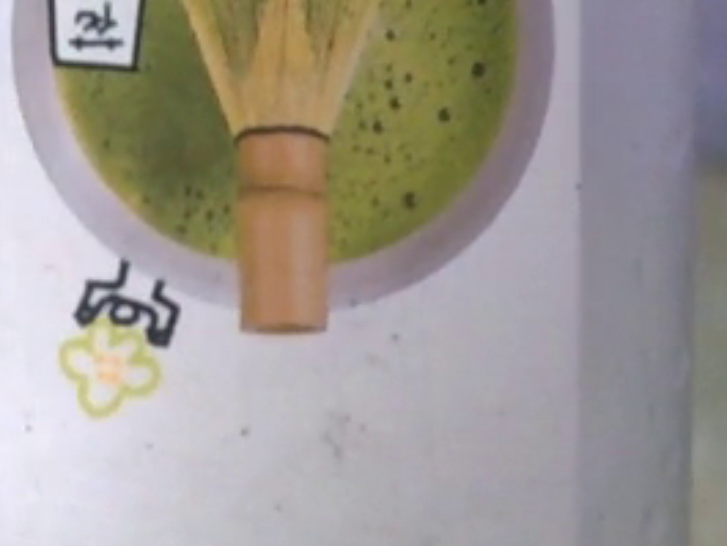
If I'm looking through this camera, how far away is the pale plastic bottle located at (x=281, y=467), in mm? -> Looks like 70 mm.
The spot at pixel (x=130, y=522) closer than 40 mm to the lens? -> no
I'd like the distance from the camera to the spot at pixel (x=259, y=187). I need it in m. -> 0.071 m.
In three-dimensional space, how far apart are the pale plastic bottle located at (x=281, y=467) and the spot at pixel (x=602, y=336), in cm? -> Best guess: 2.3 cm.
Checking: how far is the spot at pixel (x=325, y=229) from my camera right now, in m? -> That's 0.071 m.
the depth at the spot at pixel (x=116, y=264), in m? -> 0.070 m from the camera.
